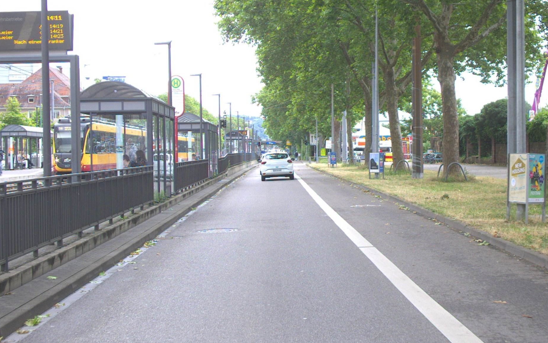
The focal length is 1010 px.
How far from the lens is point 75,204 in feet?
46.6

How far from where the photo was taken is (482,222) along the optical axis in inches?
685

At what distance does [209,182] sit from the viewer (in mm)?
38236

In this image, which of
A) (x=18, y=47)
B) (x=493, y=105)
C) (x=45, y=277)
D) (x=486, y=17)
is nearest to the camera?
(x=45, y=277)

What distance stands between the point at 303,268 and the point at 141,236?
5.06 m

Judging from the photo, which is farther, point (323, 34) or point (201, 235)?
point (323, 34)

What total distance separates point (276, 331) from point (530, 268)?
196 inches

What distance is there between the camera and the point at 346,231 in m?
18.3

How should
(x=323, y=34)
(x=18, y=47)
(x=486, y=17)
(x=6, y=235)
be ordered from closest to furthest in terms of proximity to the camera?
(x=6, y=235)
(x=18, y=47)
(x=486, y=17)
(x=323, y=34)

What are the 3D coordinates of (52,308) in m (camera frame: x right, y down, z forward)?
(-2.18, 1.33, 9.92)

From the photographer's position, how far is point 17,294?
1024cm

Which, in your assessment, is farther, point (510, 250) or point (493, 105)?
point (493, 105)

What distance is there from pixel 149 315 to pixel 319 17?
1588 inches

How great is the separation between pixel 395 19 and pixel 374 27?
4681 mm

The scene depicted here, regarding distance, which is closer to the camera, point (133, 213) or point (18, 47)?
point (18, 47)

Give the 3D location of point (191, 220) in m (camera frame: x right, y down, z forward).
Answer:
(-1.87, 1.09, 22.82)

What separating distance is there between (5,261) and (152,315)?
6.43 feet

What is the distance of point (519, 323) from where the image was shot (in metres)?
8.82

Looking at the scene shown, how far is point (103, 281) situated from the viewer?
1222 cm

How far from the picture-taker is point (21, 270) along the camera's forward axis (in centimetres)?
1098

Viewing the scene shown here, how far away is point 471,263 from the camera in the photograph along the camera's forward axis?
1296 cm

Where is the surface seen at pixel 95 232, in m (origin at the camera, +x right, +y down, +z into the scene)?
(-2.77, 0.94, 15.62)

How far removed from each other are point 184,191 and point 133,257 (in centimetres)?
1472
